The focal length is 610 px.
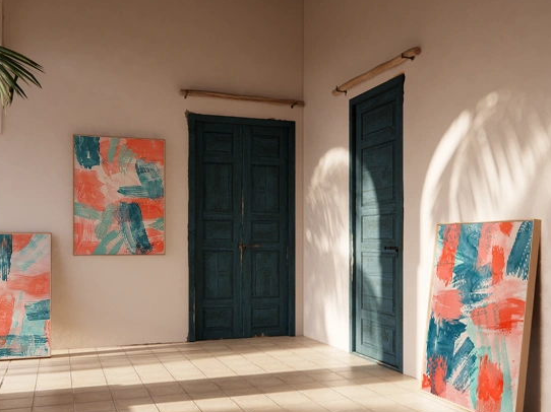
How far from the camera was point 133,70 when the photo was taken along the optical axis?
7119 millimetres

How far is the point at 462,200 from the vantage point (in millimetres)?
4884

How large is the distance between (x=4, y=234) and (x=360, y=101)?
4024 millimetres

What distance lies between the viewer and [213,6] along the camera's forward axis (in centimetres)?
754

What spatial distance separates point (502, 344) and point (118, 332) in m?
4.38

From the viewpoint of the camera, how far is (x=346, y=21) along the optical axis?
269 inches

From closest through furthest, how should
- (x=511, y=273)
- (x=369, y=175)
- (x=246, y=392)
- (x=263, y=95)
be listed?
(x=511, y=273)
(x=246, y=392)
(x=369, y=175)
(x=263, y=95)

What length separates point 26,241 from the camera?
6452 millimetres

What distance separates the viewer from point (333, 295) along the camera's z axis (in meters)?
7.02

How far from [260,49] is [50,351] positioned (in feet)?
14.4

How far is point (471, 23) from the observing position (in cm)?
480

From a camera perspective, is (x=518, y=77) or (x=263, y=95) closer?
(x=518, y=77)

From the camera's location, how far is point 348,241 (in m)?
6.69

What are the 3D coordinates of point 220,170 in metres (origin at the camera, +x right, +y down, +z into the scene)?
(-0.68, -0.43, 7.45)

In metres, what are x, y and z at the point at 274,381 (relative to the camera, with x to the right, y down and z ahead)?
(-0.01, 1.54, 5.33)

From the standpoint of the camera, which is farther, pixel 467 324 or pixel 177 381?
pixel 177 381

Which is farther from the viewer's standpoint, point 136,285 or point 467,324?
point 136,285

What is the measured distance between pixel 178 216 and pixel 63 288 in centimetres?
153

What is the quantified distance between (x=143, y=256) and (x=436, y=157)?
3596mm

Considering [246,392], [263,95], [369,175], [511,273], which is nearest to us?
[511,273]

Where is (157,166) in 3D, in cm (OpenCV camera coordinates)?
(-139, -46, 709)

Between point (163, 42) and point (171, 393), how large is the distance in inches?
168

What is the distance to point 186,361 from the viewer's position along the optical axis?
612 centimetres
